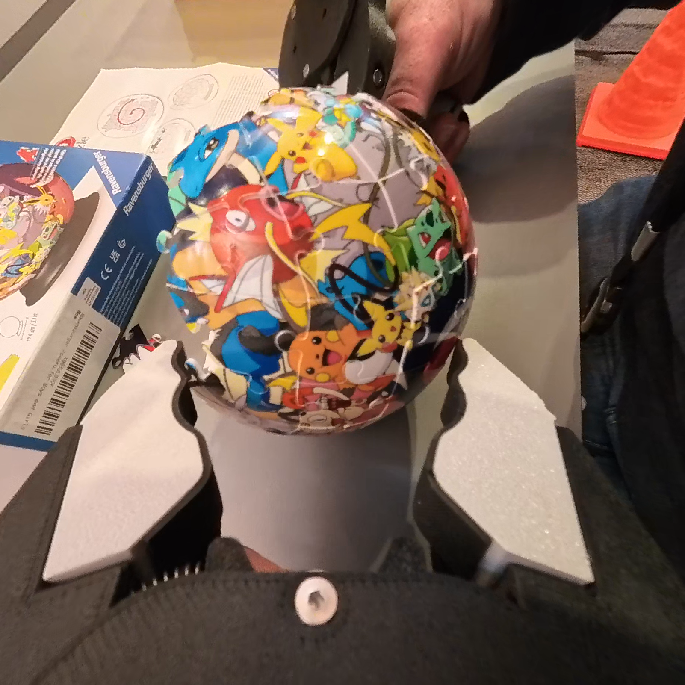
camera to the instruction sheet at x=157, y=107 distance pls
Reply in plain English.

Its depth is about 12.9in.

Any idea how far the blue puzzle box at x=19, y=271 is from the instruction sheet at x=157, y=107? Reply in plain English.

roughly 9.0in

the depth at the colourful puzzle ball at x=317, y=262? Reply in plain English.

Roughly 3.4in.

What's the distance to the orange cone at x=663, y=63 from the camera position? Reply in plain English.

I'd say 39.9in.

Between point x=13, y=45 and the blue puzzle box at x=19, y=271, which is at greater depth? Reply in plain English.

The farther one is point x=13, y=45.

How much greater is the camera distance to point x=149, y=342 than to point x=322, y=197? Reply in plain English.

Around 5.1in, I think.

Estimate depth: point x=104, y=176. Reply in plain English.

Approximately 8.6in.

